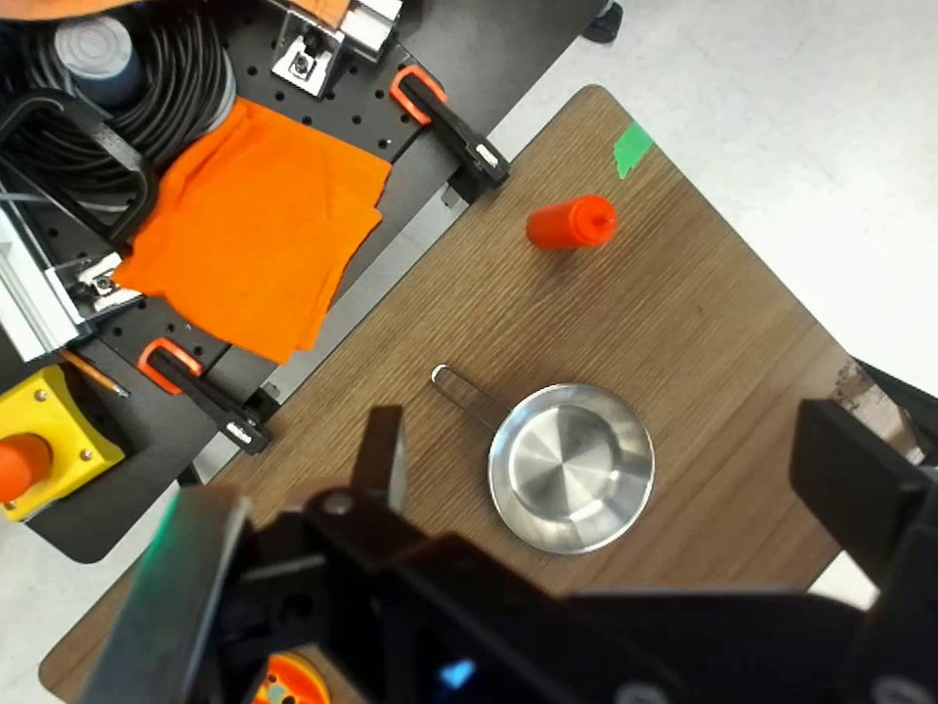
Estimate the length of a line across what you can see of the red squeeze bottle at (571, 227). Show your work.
True size ~ 3.4 cm
Edge pixels: (569, 201), (573, 250)
Apparent size = sqrt((573 - 569)**2 + (250 - 201)**2) = 49 px
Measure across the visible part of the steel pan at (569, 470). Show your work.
True size ~ 12.4 cm
Edge pixels: (487, 472), (624, 403)
Apparent size = sqrt((624 - 487)**2 + (472 - 403)**2) = 153 px
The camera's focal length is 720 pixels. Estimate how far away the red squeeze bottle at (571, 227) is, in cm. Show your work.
Distance from the camera = focal length * true size / apparent size = 720 * 3.4 / 49 = 50.0 cm
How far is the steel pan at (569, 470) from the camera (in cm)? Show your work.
Distance from the camera = focal length * true size / apparent size = 720 * 12.4 / 153 = 58.4 cm
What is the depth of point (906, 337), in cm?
146.0
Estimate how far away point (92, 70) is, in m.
0.43
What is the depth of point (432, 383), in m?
0.56
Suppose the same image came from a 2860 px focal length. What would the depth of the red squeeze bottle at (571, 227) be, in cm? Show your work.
Distance from the camera = focal length * true size / apparent size = 2860 * 3.4 / 49 = 198.4 cm
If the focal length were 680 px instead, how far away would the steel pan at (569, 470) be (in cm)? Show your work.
Distance from the camera = focal length * true size / apparent size = 680 * 12.4 / 153 = 55.1 cm
